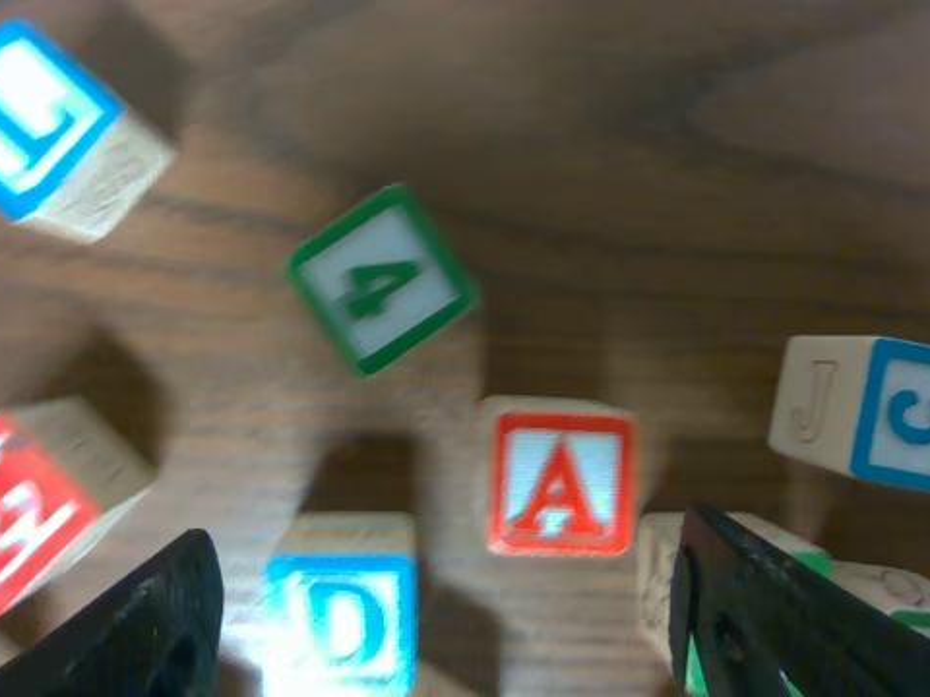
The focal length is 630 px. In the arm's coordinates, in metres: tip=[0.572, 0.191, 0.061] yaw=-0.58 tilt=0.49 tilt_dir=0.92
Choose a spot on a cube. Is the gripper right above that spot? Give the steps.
Cube: at (888, 405)
Where the gripper would land: (424, 497)
Gap right in the picture: about 0.097 m
Gap up in the picture: about 0.024 m
Picture right, in the arm's axes = (cos(yaw), sin(yaw)) = (cos(-0.58), sin(-0.58)) = (0.836, -0.548)
Picture up, in the arm's axes = (-sin(yaw), cos(yaw)) = (0.548, 0.836)
Move = gap right * picture right + gap up * picture up = 0.097 * (0.836, -0.548) + 0.024 * (0.548, 0.836) = (0.094, -0.033) m
Goal = tip + move = (0.572, 0.191) + (0.094, -0.033) = (0.666, 0.158) m
Distance to move = sqrt(0.094^2 + (-0.033)^2) = 0.100 m
Lined up (within 0.02 m)? 0.100 >= 0.02, so no
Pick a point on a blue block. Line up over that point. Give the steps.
Blue block: at (353, 589)
Where the gripper would land: (424, 497)
Gap right in the picture: about -0.015 m
Gap up in the picture: about -0.013 m
Picture right, in the arm's axes = (cos(yaw), sin(yaw)) = (cos(-0.58), sin(-0.58)) = (0.836, -0.548)
Picture up, in the arm's axes = (-sin(yaw), cos(yaw)) = (0.548, 0.836)
Move = gap right * picture right + gap up * picture up = -0.015 * (0.836, -0.548) + (-0.013) * (0.548, 0.836) = (-0.020, -0.003) m
Goal = tip + move = (0.572, 0.191) + (-0.020, -0.003) = (0.552, 0.188) m
Distance to move = sqrt((-0.020)^2 + (-0.003)^2) = 0.02022 m
Lined up before moving (within 0.02 m)? 0.02022 >= 0.02, so no
